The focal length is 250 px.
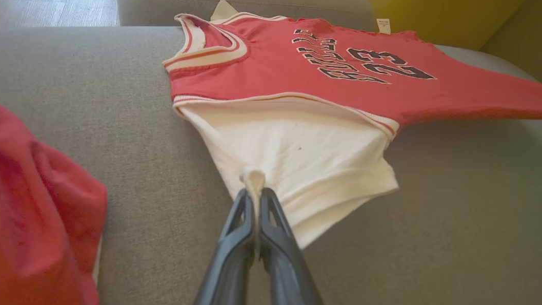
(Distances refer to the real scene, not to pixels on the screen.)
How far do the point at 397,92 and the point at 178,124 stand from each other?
0.20 metres

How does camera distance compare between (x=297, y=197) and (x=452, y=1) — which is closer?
(x=297, y=197)

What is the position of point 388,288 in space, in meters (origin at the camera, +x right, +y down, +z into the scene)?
(0.077, 0.088, 0.159)

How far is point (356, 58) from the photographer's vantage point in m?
0.32

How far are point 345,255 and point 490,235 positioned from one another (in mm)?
143

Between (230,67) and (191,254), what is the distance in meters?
0.18

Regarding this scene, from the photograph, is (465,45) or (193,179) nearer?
(193,179)

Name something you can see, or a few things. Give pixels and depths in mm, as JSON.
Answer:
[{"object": "yellow cushion", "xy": [466, 4], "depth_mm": 627}]

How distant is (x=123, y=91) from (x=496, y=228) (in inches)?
13.33

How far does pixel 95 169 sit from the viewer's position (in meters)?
0.15

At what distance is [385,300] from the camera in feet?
0.50

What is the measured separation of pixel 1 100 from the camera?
16.9cm

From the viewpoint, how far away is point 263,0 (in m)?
0.51

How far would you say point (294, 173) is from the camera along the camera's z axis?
14.7cm

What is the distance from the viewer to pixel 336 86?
238 millimetres

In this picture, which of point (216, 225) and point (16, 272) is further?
point (216, 225)

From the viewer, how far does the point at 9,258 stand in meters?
0.08

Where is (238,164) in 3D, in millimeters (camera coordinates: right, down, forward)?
(-19, 7, 144)
